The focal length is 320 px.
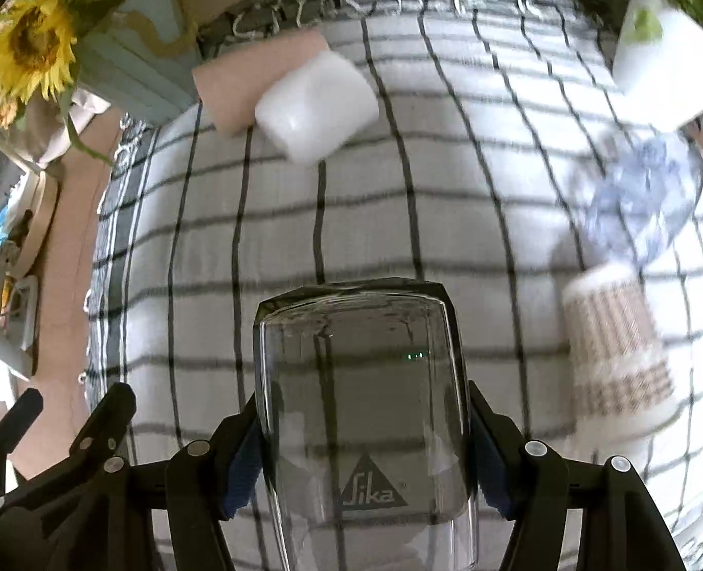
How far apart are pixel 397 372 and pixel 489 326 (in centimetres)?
11.7

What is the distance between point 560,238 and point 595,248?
3.1cm

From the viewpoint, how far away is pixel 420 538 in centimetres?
6.9

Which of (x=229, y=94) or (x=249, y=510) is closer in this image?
(x=249, y=510)

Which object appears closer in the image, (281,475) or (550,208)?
(281,475)

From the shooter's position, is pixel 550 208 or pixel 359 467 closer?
pixel 359 467

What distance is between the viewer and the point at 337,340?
8.5 centimetres

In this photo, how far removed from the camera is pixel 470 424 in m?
0.08

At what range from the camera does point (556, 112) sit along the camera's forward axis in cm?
20.4

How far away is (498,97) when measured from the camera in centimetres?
21.5

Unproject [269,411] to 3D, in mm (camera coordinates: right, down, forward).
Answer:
(-24, 36, 83)

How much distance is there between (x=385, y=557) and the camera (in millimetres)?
68

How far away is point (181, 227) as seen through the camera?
8.96 inches

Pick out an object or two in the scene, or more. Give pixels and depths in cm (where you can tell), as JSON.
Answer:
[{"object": "checked cloth", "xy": [413, 219], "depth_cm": 19.8}, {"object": "patterned cup", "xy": [617, 351], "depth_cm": 11.1}, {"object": "clear glass cup", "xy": [364, 428]}, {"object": "clear plastic bottle", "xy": [643, 203]}]

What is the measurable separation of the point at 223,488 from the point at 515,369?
0.17m

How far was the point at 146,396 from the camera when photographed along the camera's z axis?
0.655 feet

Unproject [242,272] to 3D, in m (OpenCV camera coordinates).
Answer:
(-0.075, -0.009, 0.208)

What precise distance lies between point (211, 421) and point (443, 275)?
0.18 metres
